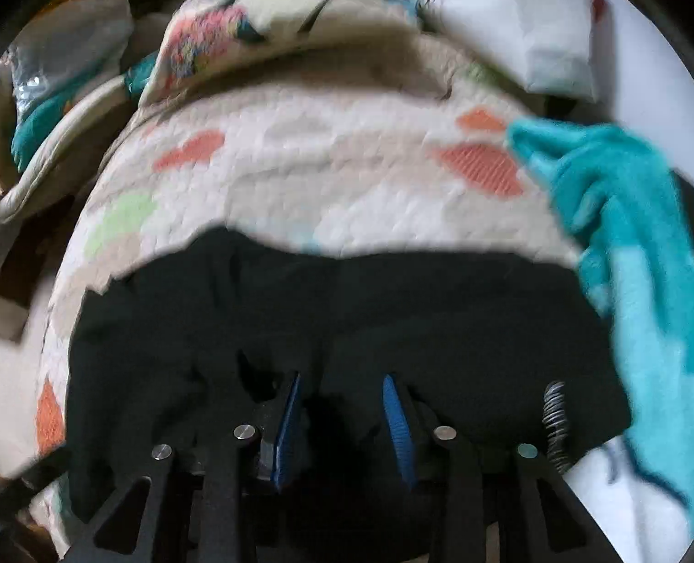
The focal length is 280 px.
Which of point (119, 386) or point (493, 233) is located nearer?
point (119, 386)

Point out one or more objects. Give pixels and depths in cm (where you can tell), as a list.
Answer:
- teal towel (637, 246)
- pants (390, 305): 15.4 cm

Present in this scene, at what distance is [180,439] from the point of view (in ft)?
0.378

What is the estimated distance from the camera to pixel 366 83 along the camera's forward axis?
31.3 cm

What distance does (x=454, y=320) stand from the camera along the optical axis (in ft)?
0.480

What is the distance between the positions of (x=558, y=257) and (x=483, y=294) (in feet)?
0.379

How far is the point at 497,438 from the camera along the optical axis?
106mm

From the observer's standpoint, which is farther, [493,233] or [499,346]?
[493,233]

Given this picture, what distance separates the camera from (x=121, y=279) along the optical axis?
0.172 m

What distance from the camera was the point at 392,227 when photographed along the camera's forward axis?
8.38 inches

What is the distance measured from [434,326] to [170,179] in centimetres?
28.8

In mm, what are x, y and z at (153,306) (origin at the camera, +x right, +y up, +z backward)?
(-131, -14, -157)

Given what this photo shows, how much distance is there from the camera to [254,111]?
0.966 ft

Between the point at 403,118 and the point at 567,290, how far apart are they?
249 millimetres

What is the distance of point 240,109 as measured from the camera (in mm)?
295

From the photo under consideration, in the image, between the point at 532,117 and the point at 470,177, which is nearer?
the point at 470,177

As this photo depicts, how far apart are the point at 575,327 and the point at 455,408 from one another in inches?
4.05

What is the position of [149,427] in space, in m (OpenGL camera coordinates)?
(-0.115, -0.082, -0.117)
